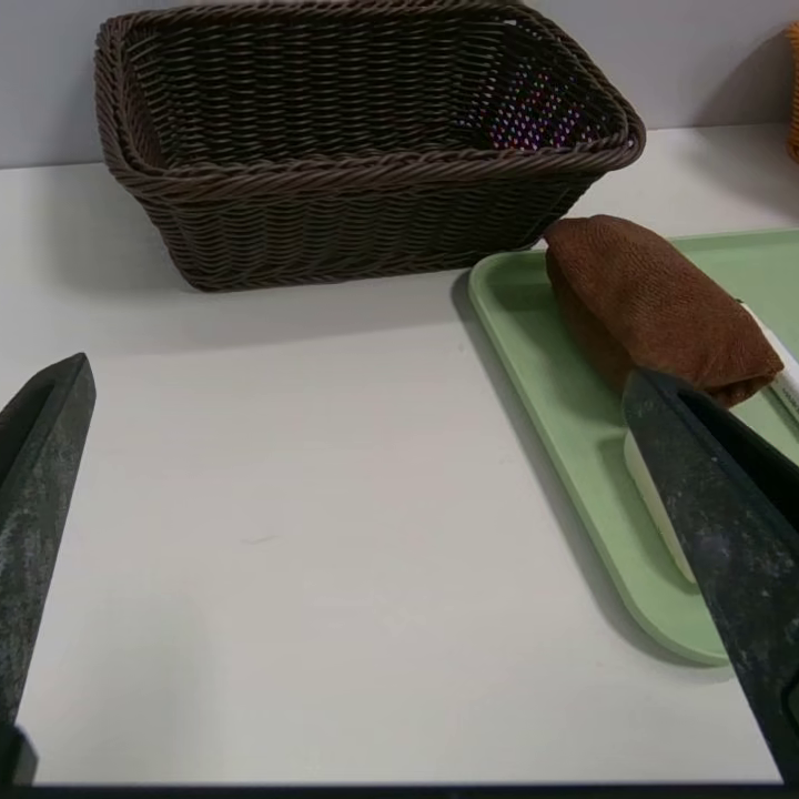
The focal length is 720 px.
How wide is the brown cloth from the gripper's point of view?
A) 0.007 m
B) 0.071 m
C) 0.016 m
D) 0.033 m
B) 0.071 m
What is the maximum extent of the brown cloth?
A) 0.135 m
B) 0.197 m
A) 0.135 m
